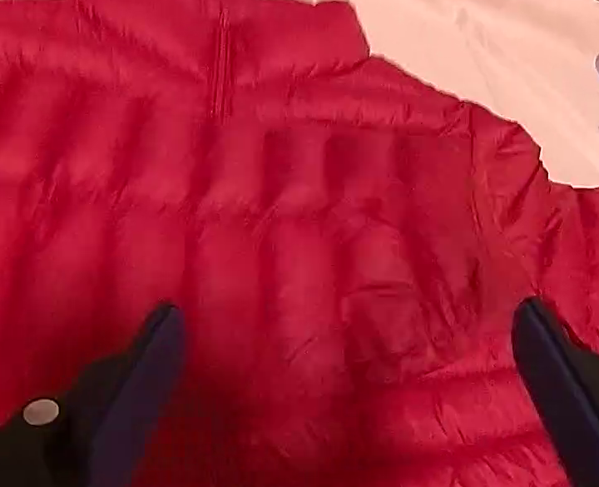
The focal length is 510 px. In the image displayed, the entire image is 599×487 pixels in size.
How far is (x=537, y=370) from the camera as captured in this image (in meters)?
0.095

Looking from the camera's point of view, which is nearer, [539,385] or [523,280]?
[539,385]

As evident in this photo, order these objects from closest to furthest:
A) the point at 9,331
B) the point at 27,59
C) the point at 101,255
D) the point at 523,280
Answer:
the point at 9,331, the point at 101,255, the point at 27,59, the point at 523,280

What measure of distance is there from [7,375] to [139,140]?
0.427 feet

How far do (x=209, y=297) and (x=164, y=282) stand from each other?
20 millimetres

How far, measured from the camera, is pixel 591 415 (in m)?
0.072

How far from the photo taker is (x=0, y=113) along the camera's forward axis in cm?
21.8

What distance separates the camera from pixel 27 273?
0.192 meters

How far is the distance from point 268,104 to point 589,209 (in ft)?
0.744

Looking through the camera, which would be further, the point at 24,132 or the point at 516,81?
the point at 516,81

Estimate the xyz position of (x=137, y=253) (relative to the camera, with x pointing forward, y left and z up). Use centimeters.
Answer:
(21.6, 7.0, -0.6)

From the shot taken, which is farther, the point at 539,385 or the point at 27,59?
the point at 27,59

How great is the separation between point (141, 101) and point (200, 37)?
65 millimetres

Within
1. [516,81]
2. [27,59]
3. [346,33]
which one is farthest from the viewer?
[516,81]

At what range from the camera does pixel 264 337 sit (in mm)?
216

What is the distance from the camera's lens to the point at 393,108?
30.8cm

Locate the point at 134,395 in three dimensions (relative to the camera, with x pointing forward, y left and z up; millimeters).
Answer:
(88, 30, -28)

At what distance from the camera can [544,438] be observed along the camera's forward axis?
0.225m

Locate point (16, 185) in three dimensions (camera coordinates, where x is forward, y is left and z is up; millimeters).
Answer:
(207, 129, 22)

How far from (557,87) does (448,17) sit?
0.442ft

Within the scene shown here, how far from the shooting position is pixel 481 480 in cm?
20.5

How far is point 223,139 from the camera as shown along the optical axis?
261 millimetres

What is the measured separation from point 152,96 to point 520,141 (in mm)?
238
